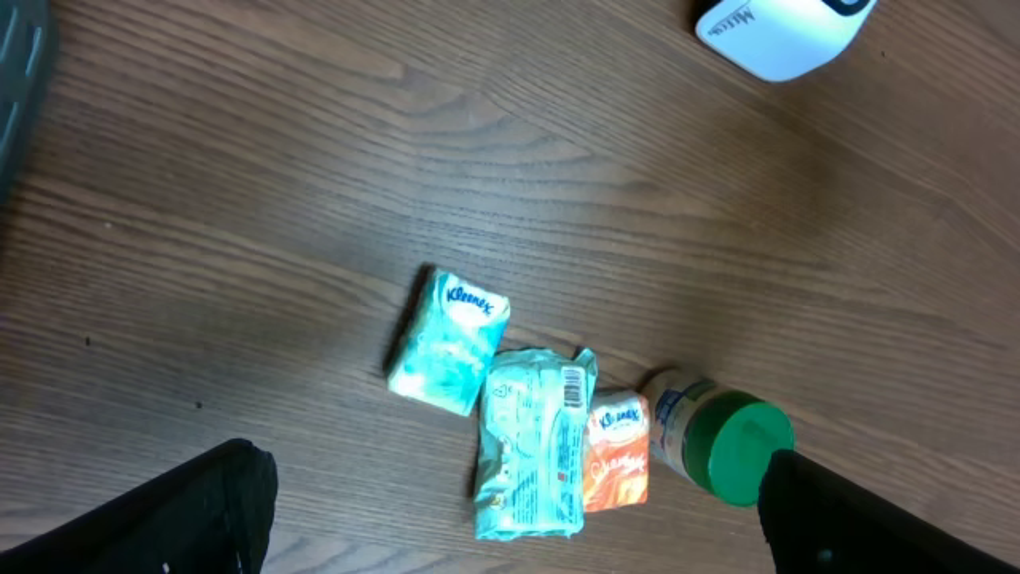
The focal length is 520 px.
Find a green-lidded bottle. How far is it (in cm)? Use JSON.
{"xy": [721, 431], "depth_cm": 30.0}
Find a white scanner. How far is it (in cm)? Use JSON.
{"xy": [781, 37], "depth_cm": 33.2}
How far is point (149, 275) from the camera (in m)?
0.268
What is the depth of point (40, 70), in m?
0.239
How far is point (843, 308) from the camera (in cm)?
43.8
